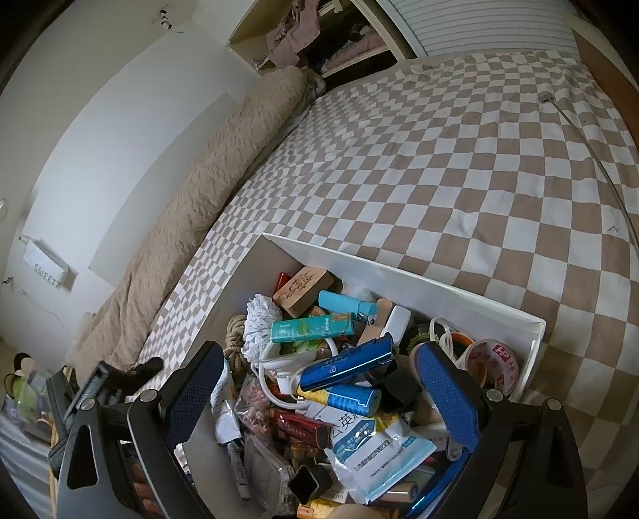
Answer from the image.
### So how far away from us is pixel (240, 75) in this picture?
approximately 97.1 cm

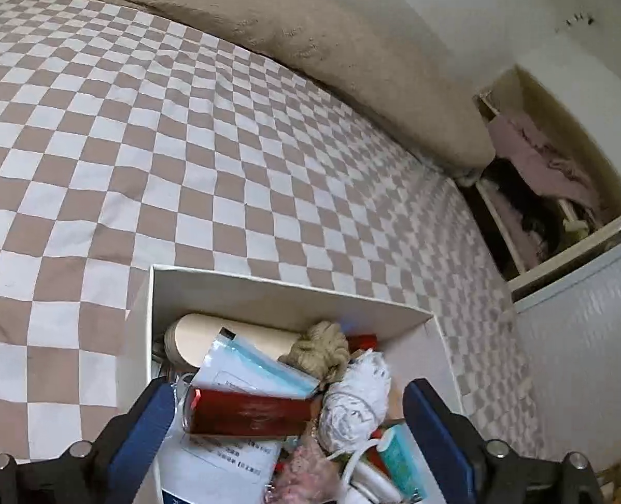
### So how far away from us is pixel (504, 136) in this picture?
approximately 102.3 cm

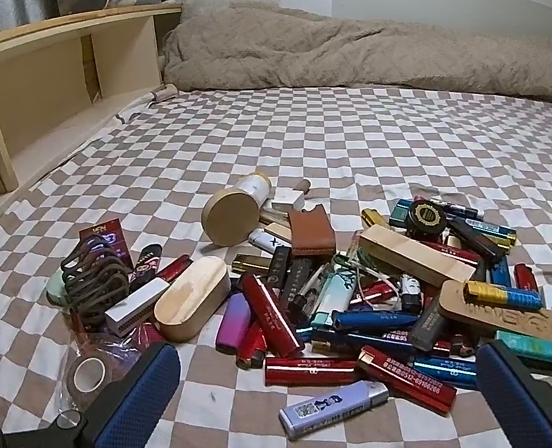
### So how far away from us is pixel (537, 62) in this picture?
approximately 82.0 cm

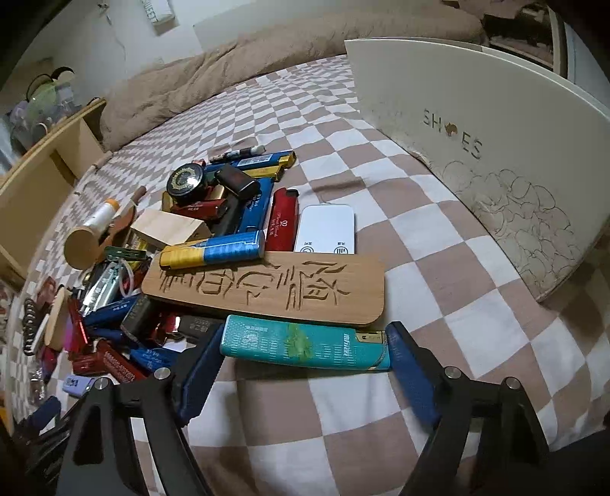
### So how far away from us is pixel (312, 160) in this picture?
approximately 22.0 cm

